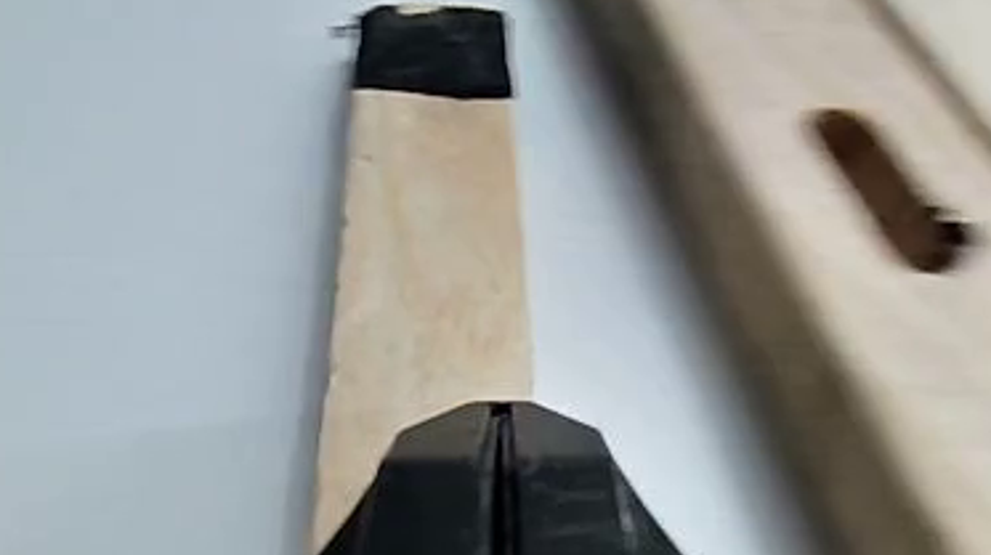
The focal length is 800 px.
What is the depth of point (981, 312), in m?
0.097
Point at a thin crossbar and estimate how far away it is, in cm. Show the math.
Pixel: (418, 248)
Endpoints: (336, 277), (527, 289)
Size in pixels = √((527 − 336)² + (289 − 277)²) = 191 px
True size ≈ 2.6 cm
Distance from the camera = focal length × true size ÷ size in pixels = 800 × 2.6 ÷ 191 = 10.9 cm
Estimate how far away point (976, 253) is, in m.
0.102
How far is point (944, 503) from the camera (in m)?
0.083
